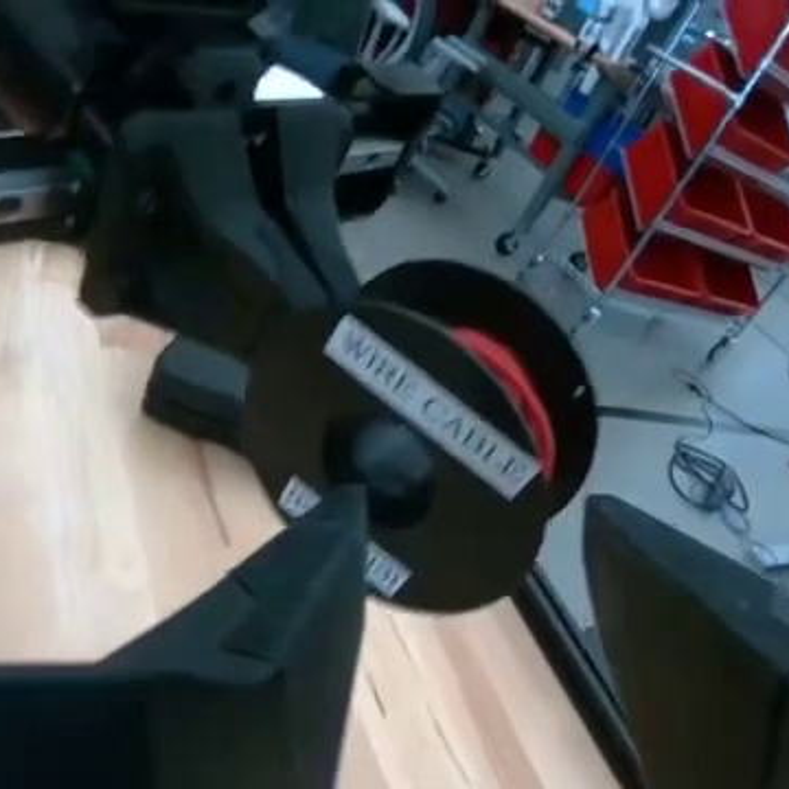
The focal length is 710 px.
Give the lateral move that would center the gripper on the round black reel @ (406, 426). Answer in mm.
12 mm to the left

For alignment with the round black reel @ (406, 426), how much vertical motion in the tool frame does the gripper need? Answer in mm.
5 mm up

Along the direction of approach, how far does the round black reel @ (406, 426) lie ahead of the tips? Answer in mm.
26 mm

